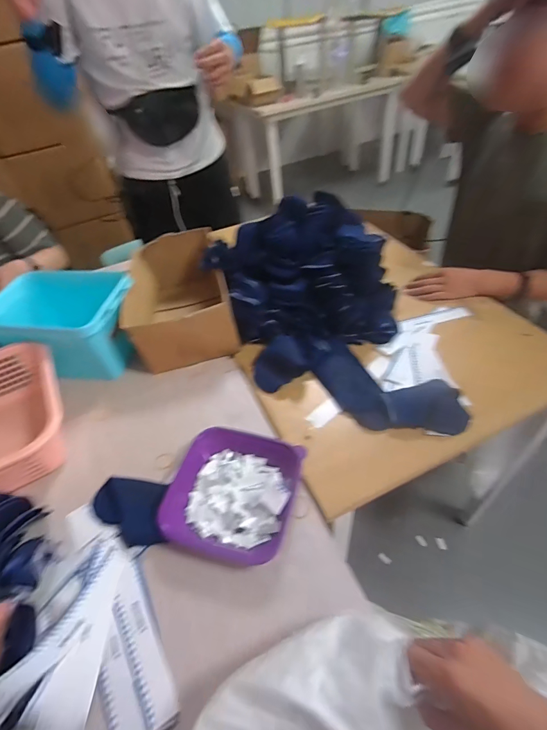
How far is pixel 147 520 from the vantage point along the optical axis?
0.537 meters

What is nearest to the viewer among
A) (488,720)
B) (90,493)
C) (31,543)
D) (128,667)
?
(488,720)

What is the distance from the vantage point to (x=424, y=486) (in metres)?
1.334

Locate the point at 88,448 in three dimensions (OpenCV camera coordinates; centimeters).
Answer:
(-32.3, 14.6, 63.4)

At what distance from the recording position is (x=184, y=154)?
1.351 m

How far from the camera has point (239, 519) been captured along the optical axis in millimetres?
520

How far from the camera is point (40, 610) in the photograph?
1.556 ft

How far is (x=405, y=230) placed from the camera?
1.786 m

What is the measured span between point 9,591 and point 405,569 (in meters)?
1.262

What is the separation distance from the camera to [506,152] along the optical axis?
0.831 m

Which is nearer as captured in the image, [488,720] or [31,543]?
[488,720]

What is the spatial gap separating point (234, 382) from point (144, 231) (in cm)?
105.9

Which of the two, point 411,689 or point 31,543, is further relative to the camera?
point 31,543

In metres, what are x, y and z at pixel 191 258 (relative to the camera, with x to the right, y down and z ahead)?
(-0.215, -0.279, 0.944)

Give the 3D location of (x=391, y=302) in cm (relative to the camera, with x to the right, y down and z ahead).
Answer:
(26.8, -14.3, 82.5)

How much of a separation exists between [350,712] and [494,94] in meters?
1.115

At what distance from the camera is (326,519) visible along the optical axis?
1.773ft

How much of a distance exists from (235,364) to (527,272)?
2.381 ft

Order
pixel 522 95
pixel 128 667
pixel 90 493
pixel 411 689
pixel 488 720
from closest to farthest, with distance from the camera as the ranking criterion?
1. pixel 488 720
2. pixel 411 689
3. pixel 128 667
4. pixel 90 493
5. pixel 522 95

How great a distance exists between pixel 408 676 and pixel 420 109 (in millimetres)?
1143

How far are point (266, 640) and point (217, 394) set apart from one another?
399 mm

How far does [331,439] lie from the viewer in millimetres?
627

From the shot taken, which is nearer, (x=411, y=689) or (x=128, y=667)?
(x=411, y=689)
